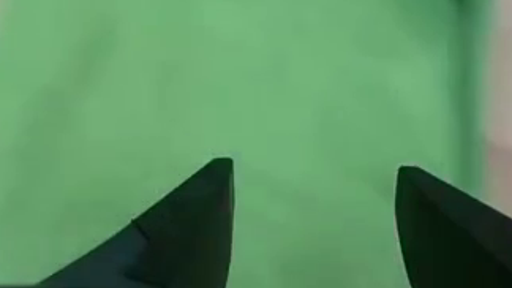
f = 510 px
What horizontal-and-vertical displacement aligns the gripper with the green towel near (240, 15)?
Left by 2.1 cm, up by 1.7 cm.
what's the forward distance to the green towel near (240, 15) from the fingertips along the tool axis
Approx. 8.6 cm.
